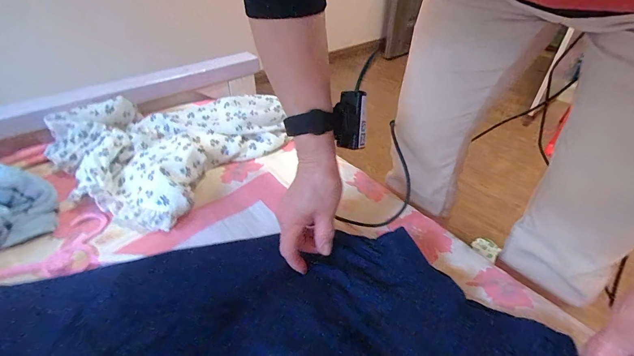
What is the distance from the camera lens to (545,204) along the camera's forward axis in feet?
1.359

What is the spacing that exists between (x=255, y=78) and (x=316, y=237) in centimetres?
53.3

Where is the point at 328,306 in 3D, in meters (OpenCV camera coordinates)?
(0.014, 0.151, 0.374)

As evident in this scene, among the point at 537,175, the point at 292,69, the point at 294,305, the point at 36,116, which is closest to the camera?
the point at 292,69

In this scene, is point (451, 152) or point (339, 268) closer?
point (339, 268)

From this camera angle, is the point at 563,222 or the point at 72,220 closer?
the point at 563,222

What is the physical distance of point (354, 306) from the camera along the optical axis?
1.217 feet

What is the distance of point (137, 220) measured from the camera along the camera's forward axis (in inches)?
17.07

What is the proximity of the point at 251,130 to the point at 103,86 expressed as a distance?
0.328 metres

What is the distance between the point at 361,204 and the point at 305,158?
0.607ft

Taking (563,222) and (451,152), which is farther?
(451,152)

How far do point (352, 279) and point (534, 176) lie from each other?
1.060m

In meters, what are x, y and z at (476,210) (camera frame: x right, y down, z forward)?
(0.588, 0.121, 1.180)

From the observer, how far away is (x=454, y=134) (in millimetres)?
460

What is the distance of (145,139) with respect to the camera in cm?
56.1

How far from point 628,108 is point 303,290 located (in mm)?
415

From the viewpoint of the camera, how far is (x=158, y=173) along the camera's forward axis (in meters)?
0.462

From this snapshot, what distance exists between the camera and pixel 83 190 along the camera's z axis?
468 mm

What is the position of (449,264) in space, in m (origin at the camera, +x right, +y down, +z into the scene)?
(0.178, 0.117, 0.430)

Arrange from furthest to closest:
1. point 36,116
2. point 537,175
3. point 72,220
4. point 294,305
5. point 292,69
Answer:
1. point 537,175
2. point 36,116
3. point 72,220
4. point 294,305
5. point 292,69

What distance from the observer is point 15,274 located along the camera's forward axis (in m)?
0.386

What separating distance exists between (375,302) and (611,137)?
1.078 ft

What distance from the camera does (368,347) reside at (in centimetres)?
34.2
